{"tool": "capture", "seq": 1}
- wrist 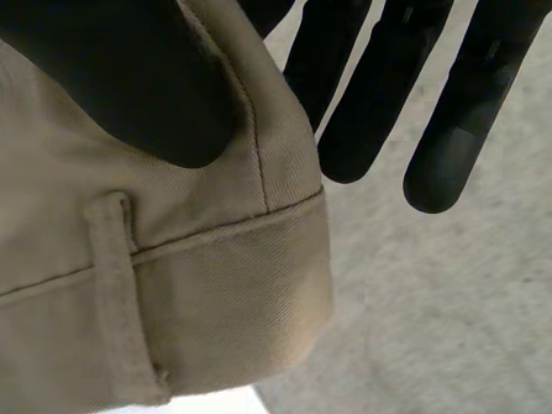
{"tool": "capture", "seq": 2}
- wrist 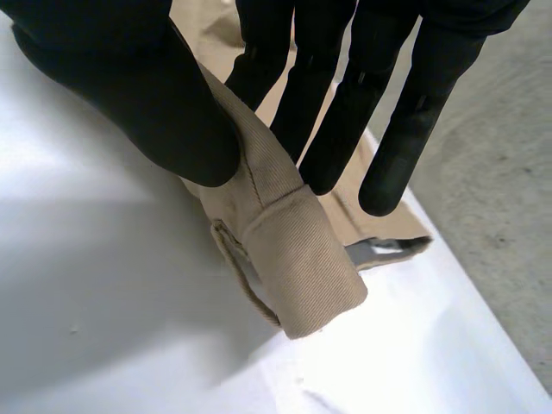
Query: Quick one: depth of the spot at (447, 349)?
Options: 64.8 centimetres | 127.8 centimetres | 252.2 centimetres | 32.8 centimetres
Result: 32.8 centimetres
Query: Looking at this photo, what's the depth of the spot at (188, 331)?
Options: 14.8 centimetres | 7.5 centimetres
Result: 14.8 centimetres
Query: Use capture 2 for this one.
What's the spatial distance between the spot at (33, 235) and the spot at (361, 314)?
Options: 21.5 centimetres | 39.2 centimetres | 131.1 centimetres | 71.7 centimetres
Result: 21.5 centimetres
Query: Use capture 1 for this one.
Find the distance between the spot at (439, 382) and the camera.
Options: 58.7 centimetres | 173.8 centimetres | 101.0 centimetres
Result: 58.7 centimetres
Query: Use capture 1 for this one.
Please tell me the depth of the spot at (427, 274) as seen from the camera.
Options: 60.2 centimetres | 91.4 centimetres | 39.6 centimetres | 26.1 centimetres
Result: 60.2 centimetres
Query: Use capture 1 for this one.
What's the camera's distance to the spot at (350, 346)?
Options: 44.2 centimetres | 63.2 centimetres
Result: 63.2 centimetres
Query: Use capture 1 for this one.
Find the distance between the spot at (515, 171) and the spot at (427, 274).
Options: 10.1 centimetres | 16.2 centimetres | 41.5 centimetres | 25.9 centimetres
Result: 16.2 centimetres
